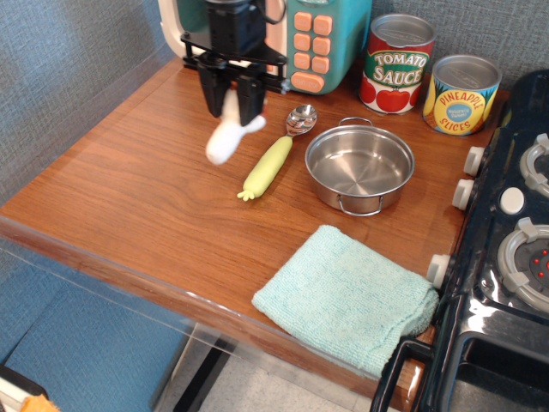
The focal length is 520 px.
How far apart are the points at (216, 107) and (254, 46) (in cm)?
6.7
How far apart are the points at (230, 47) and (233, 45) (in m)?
0.005
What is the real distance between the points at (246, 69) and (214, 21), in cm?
4.8
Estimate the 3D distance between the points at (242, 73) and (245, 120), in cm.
4.1
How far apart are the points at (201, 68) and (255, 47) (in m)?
0.05
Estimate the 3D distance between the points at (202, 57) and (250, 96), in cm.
5.6
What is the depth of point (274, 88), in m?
0.43
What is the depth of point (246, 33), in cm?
41.8
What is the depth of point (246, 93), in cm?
43.4
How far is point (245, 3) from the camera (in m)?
0.39
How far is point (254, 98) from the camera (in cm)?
43.5
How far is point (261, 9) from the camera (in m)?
0.42
